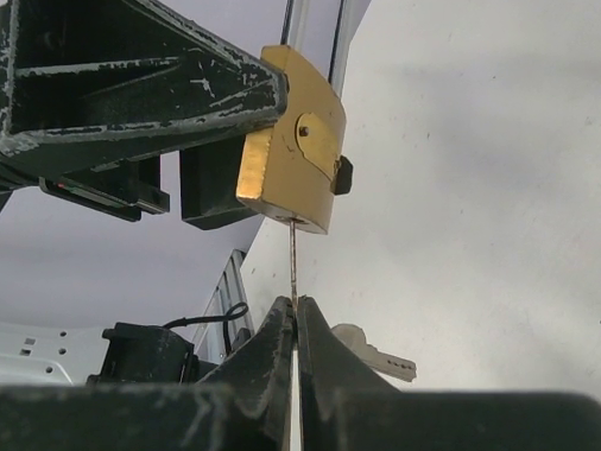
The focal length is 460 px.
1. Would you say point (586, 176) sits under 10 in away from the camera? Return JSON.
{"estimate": true}
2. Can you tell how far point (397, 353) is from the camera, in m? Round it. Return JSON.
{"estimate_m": 0.29}
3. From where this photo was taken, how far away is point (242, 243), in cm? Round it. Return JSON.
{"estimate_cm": 74}
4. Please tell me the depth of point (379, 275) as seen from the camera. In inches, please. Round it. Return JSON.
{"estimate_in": 13}
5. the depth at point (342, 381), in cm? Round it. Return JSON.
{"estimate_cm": 8}
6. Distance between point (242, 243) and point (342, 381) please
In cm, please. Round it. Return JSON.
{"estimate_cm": 67}
